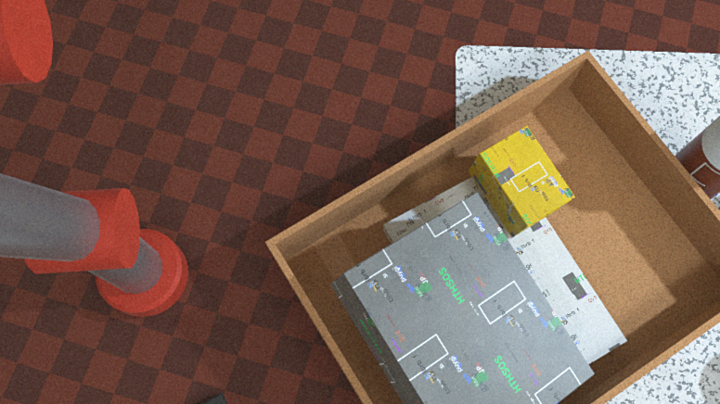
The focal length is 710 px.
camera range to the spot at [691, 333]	661 mm
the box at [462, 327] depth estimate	625 mm
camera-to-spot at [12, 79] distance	429 mm
